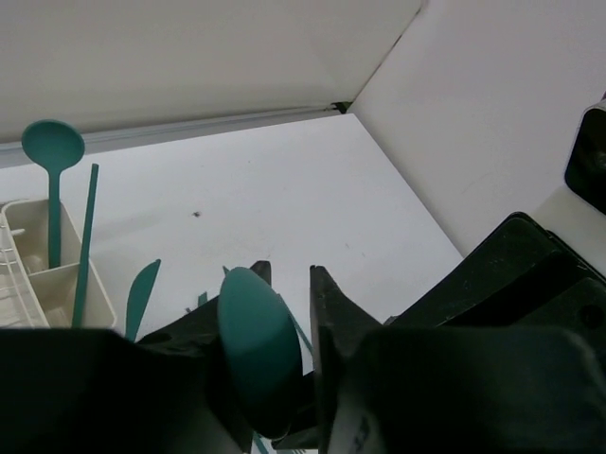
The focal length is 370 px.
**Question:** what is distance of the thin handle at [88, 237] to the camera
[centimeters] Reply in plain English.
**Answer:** The camera is separated from the thin handle at [88, 237] by 29.2 cm.

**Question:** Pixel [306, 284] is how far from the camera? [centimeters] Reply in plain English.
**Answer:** Pixel [306, 284] appears at a camera distance of 60.7 cm.

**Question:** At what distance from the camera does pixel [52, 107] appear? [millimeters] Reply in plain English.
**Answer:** The distance between the lens and pixel [52, 107] is 510 mm.

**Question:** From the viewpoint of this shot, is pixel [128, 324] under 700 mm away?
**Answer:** Yes

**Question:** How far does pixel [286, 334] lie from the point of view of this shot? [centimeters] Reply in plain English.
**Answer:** The depth of pixel [286, 334] is 9.2 cm.

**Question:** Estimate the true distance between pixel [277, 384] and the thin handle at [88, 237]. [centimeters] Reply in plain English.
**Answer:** The distance of pixel [277, 384] from the thin handle at [88, 237] is about 26.5 cm.

